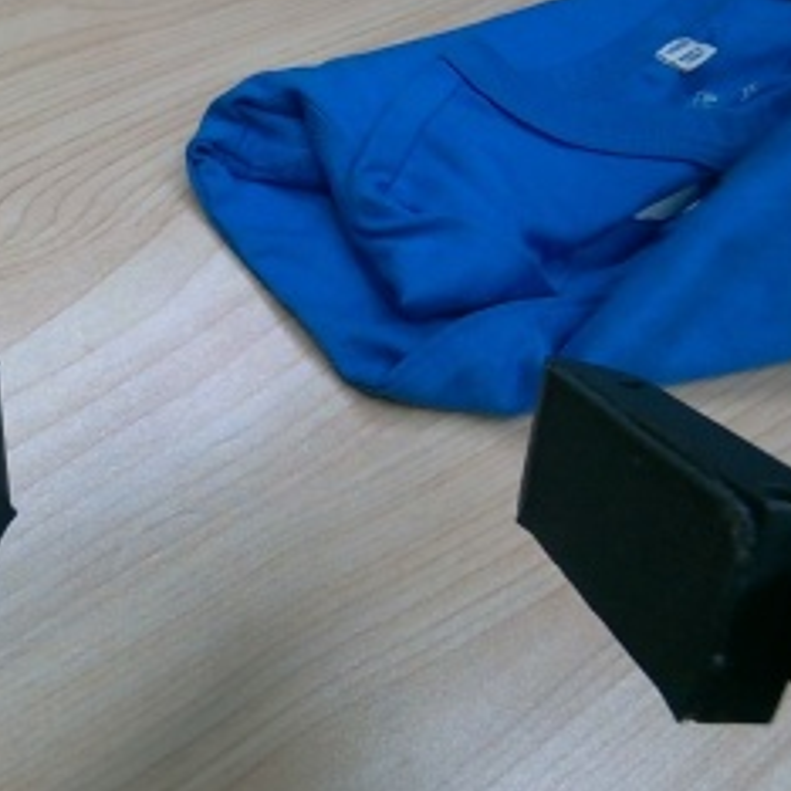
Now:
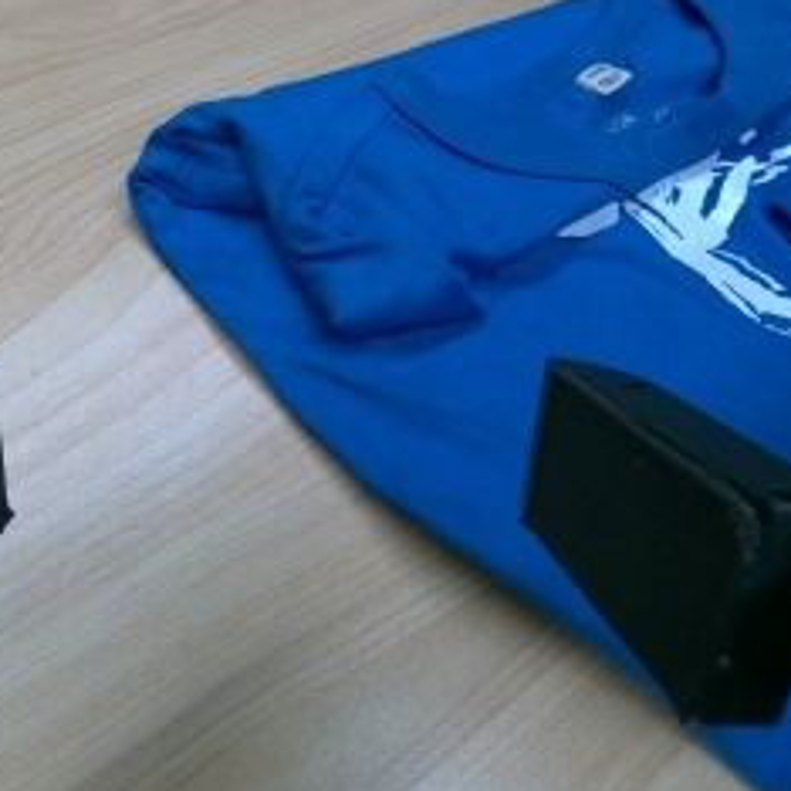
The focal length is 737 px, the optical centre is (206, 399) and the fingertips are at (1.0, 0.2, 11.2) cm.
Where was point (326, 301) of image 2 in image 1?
[393, 280]
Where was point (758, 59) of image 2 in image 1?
out of view
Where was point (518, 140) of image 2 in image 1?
[595, 116]
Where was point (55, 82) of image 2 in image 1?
[112, 52]
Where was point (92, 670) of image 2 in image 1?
[148, 658]
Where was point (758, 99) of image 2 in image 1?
out of view
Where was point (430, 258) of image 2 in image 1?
[504, 237]
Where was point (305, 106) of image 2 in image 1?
[373, 77]
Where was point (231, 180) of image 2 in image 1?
[294, 153]
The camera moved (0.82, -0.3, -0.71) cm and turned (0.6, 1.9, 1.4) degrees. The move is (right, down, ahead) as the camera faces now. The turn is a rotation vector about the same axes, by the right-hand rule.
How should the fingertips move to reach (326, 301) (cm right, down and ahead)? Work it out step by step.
In image 1: (393, 280)
Lens distortion: small
Without the rotation = (393, 280) rotated by (-0.6, -1.9, -1.4) degrees = (364, 285)
Shift in x = 364 − 326 = 38 px
Pixels from centre = 364 − 206 = 158 px
Depth = (focal length × move right − pixels from centre × move ahead) ÷ shift = (737 × 0.82 − 158 × (-0.71)) ÷ 38 = (604.34 − (-112.18)) ÷ 38 = 716.52 ÷ 38 = 18.9 cm
Right of the camera = (x − centre x) × depth ÷ focal length = (326 − 206) × 18.9 ÷ 737 = 3.1 cm
Down from the camera = (y − centre y) × depth ÷ focal length = (301 − 399) × 18.9 ÷ 737 = -2.5 cm
Offset = (right, down, depth) − fingertips = (3.1, -2.5, 18.9) − (1.0, 0.2, 11.2) = (2.1, -2.7, 7.7) cm
Between the fingers? no
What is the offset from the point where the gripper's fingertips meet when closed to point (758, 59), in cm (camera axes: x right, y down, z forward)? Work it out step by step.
In image 1: out of view, so can't triangulate
Estimated depth ≈ 23.5 cm
Right of the camera ≈ 17.8 cm
Down from the camera ≈ -11.0 cm
Offset = (right, down, depth) − fingertips = (17.8, -11.0, 23.5) − (1.0, 0.2, 11.2) = (16.8, -11.2, 12.3) cm
Between the fingers? no
